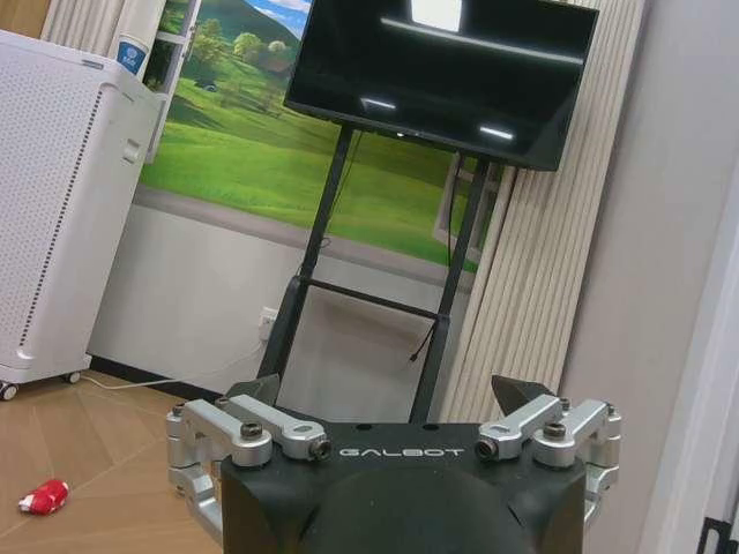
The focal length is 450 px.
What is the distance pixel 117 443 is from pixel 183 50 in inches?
60.34

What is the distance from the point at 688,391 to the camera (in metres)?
0.971

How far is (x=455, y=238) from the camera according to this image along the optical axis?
5.777 ft

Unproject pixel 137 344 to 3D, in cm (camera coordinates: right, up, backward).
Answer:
(-90.4, -25.8, -180.7)

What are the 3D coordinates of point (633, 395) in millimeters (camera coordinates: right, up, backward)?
(717, -305, -1190)

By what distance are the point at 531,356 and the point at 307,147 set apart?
1.161 meters

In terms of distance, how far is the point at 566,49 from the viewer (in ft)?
4.956

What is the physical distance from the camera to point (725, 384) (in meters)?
0.939

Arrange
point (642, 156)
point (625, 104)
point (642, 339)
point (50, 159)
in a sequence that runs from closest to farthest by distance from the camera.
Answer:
point (642, 339) < point (50, 159) < point (642, 156) < point (625, 104)

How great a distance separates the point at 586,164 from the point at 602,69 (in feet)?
1.190

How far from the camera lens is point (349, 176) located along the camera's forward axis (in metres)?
1.792

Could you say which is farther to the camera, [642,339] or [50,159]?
[50,159]

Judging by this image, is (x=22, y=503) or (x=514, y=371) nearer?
(x=22, y=503)

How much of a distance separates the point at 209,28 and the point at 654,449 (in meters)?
2.111

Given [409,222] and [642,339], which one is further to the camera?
[409,222]

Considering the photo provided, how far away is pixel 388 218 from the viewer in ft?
5.827

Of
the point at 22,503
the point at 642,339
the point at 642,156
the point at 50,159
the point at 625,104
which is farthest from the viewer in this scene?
the point at 625,104

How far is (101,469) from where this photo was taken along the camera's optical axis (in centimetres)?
110.0

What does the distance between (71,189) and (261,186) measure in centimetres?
67.1

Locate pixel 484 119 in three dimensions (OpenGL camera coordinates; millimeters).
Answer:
(408, 543, -1517)

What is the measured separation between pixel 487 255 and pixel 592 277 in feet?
1.223

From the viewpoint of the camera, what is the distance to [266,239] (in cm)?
179.8

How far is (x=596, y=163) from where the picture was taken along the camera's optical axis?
160.9 centimetres
